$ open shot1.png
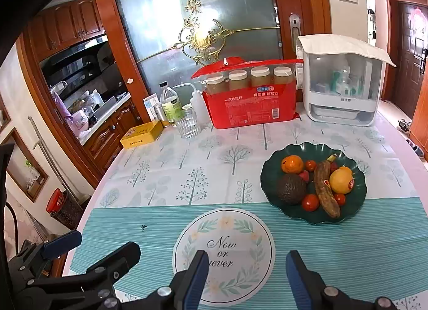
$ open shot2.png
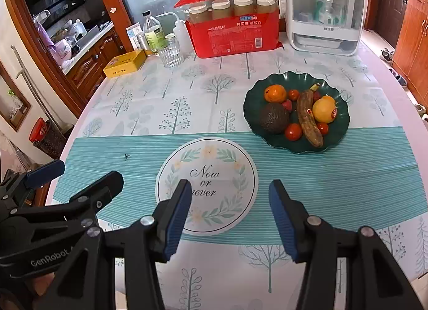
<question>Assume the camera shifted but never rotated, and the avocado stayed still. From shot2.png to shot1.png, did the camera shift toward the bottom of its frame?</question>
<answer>no</answer>
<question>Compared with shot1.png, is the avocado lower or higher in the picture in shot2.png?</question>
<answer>higher</answer>
